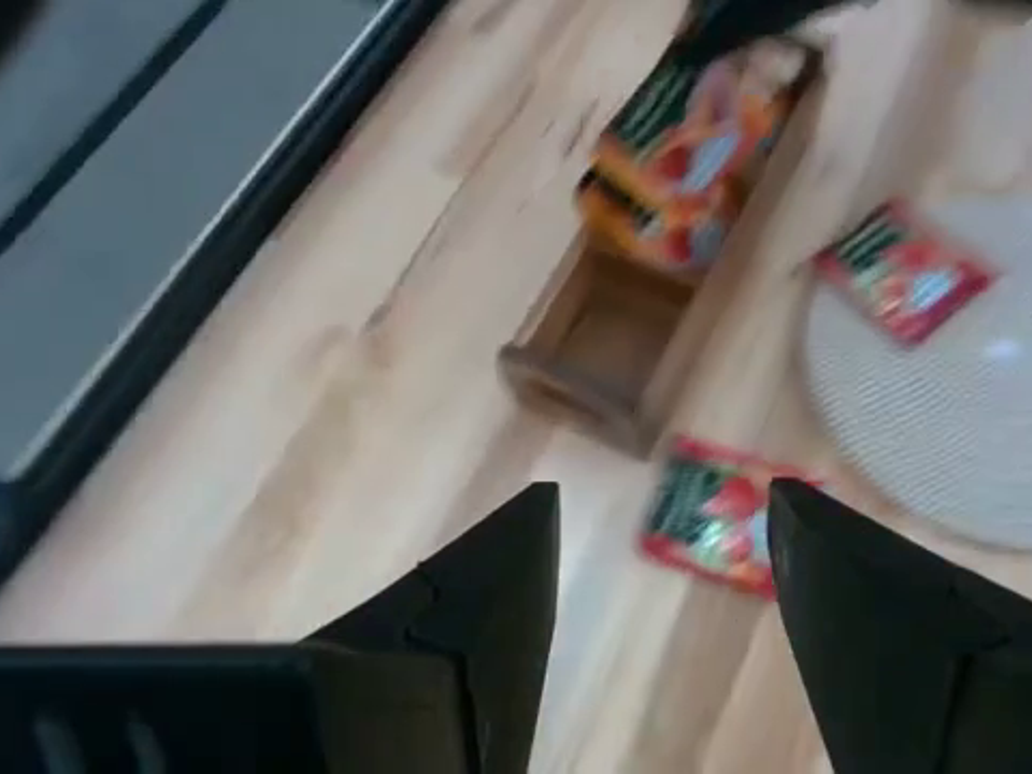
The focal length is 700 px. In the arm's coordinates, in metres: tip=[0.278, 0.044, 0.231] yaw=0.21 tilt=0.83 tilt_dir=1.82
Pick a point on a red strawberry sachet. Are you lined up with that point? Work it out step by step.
Red strawberry sachet: at (708, 517)
Going straight down, the gripper lands at: (654, 675)
Gap right in the image ~ 0.028 m
Gap up in the image ~ 0.071 m
Image right, in the arm's axes = (cos(yaw), sin(yaw)) = (cos(0.21), sin(0.21)) = (0.978, 0.208)
Image up, in the arm's axes = (-sin(yaw), cos(yaw)) = (-0.208, 0.978)
Move = gap right * image right + gap up * image up = 0.028 * (0.978, 0.208) + 0.071 * (-0.208, 0.978) = (0.013, 0.075) m
New position = tip + move = (0.278, 0.044) + (0.013, 0.075) = (0.291, 0.119) m
Length of the move = sqrt(0.013**2 + 0.075**2) = 0.076 m
Lined up (within 0.02 m)? 0.076 >= 0.02, so no
